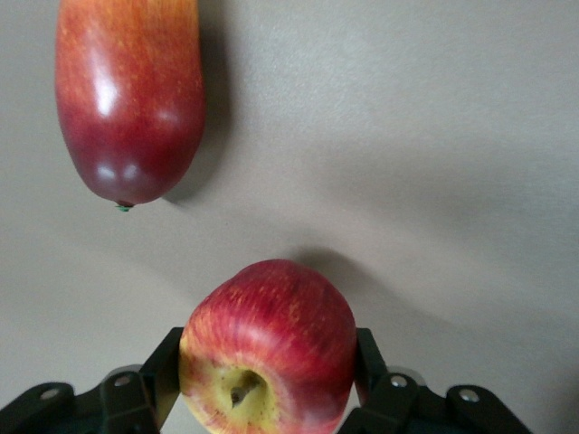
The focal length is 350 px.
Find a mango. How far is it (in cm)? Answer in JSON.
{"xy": [127, 100], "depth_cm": 13.8}
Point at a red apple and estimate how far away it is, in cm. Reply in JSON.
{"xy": [270, 354], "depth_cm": 11.3}
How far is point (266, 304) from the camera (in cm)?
12.1
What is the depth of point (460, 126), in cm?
15.5
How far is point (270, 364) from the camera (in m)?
0.11
